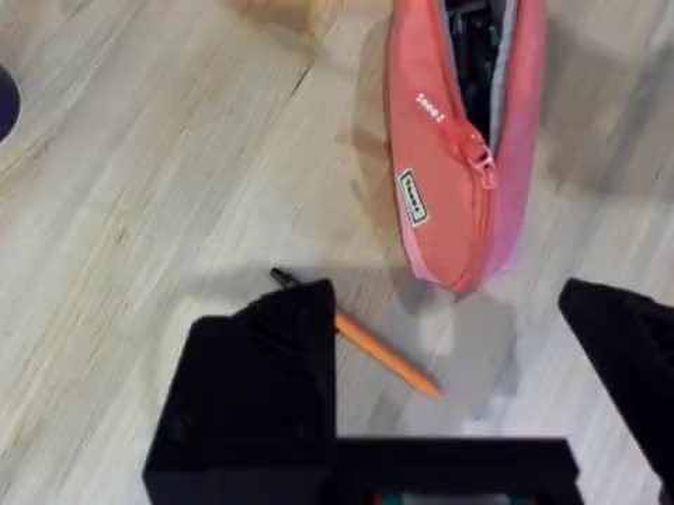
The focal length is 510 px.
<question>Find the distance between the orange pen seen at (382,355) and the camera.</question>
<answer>35.6 cm.</answer>
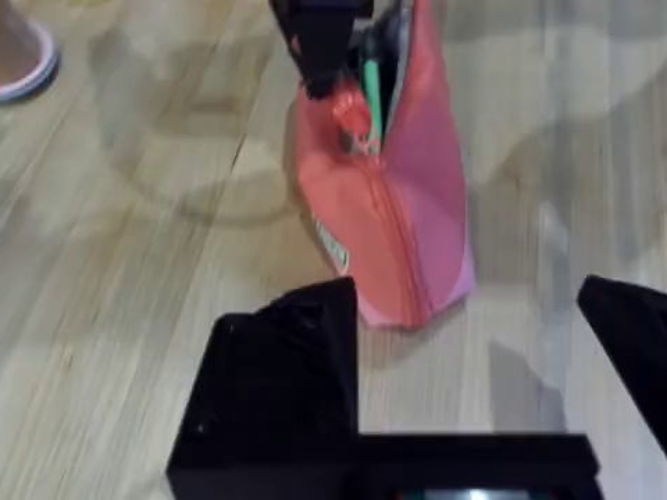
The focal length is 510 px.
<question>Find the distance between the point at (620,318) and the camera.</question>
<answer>15.9 cm.</answer>
